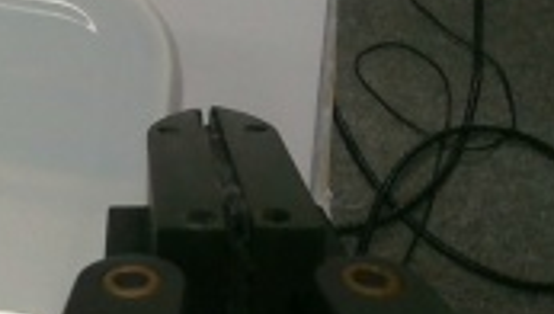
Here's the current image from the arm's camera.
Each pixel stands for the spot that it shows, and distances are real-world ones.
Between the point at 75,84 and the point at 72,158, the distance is 23mm.
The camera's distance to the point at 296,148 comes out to 208mm.
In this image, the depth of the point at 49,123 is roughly 195mm.
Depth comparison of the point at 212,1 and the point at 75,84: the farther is the point at 212,1.
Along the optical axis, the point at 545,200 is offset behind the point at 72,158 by 771mm.
